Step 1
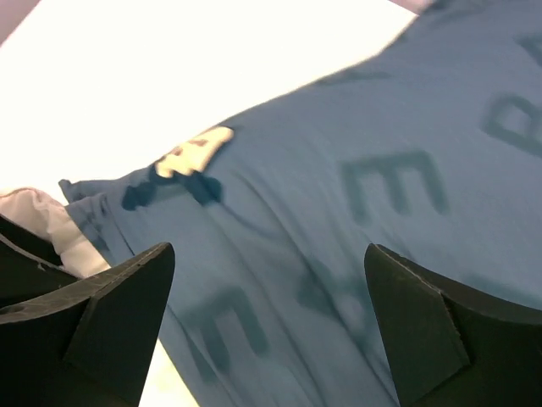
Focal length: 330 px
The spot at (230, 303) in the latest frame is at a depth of 7.5 inches.
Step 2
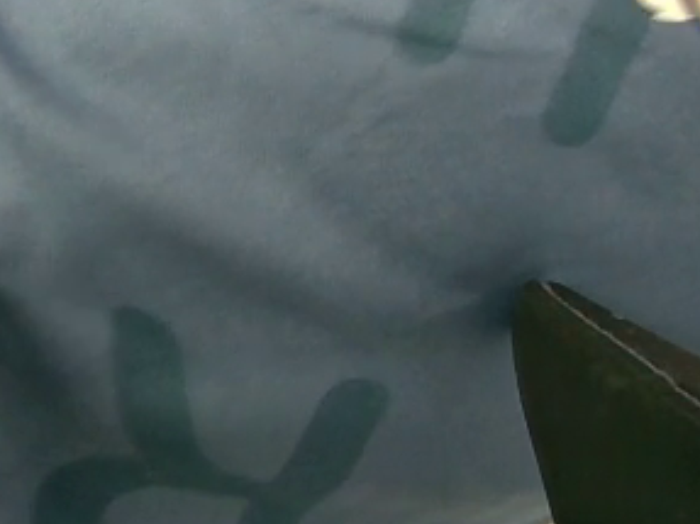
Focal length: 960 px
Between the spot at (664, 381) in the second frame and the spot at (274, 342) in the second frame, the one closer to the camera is the spot at (664, 381) in the second frame.
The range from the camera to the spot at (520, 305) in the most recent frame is 5.7 inches.
